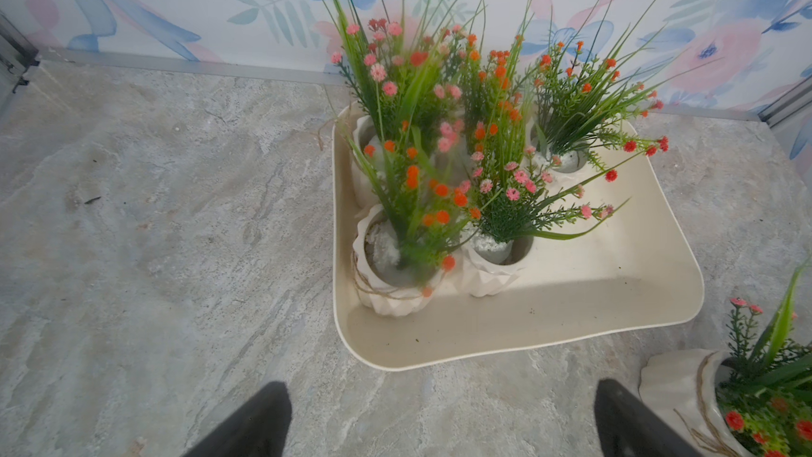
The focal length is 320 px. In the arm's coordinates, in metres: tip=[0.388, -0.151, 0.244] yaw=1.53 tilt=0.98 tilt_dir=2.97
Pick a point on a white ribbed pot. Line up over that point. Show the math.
White ribbed pot: pixel (390, 300)
Spot straight below the gripper: (395, 394)
Offset right in the image ≈ -0.013 m
Offset up in the image ≈ 0.064 m
Image right, in the arm's axes = (cos(yaw), sin(yaw)) = (cos(1.53), sin(1.53)) = (0.041, 0.999)
Image up, in the arm's axes = (-sin(yaw), cos(yaw)) = (-0.999, 0.041)
Move = offset right · image right + offset up · image up = -0.013 · (0.041, 0.999) + 0.064 · (-0.999, 0.041) = (-0.064, -0.010) m
Target = tip + move = (0.388, -0.151) + (-0.064, -0.010) = (0.324, -0.161) m
Length of the move = √((-0.064)² + (-0.010)²) = 0.065 m
Lined up before moving (within 0.02 m)? 0.065 ≥ 0.02, so no
